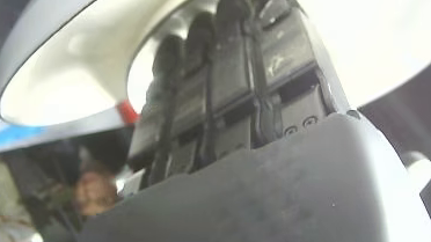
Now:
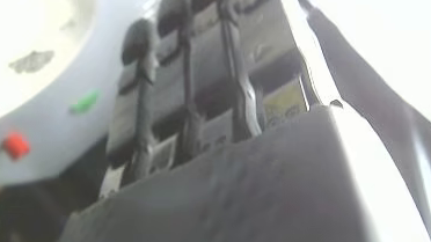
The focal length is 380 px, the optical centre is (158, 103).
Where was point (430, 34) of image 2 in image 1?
out of view
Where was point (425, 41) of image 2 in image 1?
out of view
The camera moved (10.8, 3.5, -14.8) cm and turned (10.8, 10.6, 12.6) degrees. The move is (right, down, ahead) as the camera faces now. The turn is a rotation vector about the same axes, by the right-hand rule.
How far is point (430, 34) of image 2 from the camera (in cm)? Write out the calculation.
Match in image 1: out of view, so can't triangulate
Estimated depth ≈ 48.6 cm
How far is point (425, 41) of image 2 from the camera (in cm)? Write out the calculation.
Match in image 1: out of view, so can't triangulate
Estimated depth ≈ 49.3 cm
